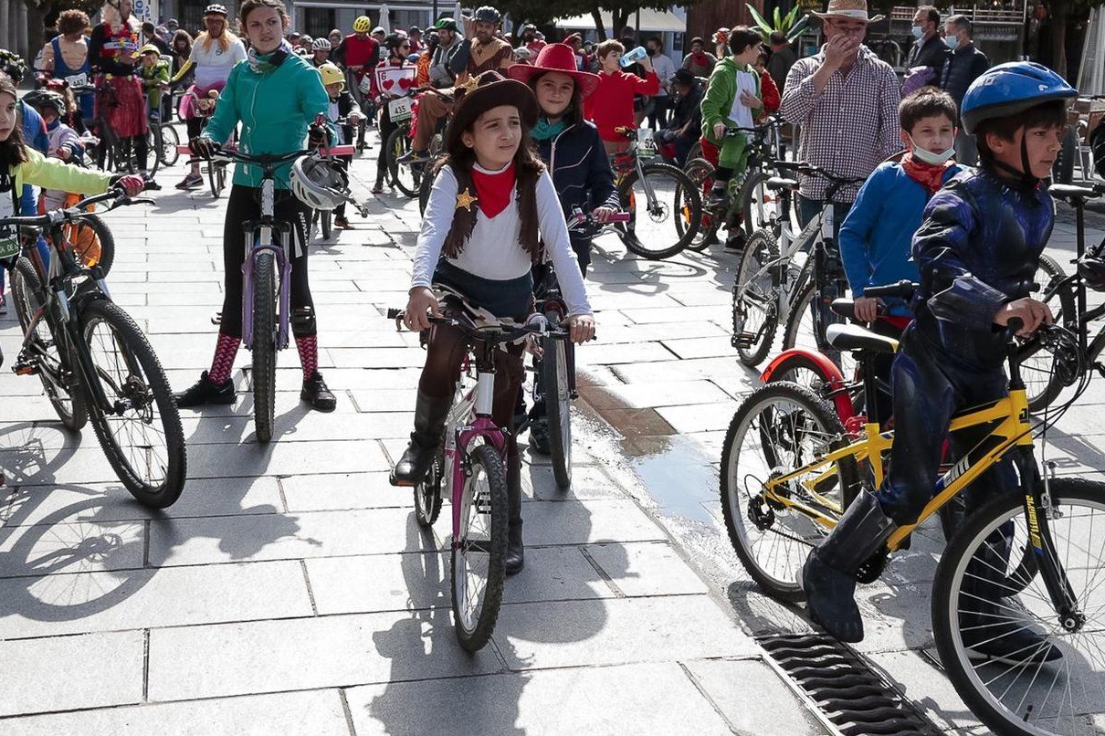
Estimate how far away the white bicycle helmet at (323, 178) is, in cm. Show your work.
Edge pixels: (289, 182), (348, 182)
Physical span ~ 24.6 cm
Span in pixels = 348 - 289 = 59 px
Focal length ~ 1480 px
Depth = focal length * physical span / span in pixels = 1480 * 24.6 / 59 = 617.1 cm
